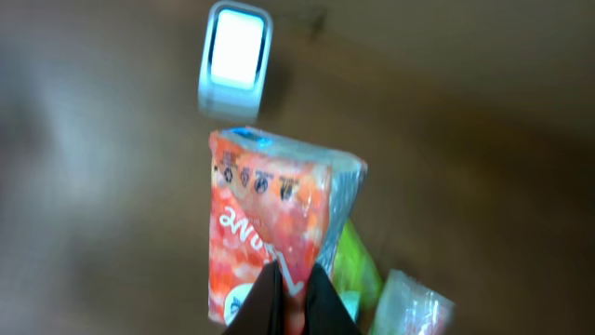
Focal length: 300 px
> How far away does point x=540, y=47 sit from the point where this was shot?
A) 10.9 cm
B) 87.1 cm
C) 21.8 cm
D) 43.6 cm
D
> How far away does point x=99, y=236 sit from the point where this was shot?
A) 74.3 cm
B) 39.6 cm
B
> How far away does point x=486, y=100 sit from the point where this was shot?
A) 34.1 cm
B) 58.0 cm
B
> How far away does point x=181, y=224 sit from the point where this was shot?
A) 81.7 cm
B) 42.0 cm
B
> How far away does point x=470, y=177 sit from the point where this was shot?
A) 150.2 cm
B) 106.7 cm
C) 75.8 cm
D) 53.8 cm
D
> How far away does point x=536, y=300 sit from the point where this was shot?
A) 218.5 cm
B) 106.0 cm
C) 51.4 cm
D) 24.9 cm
C
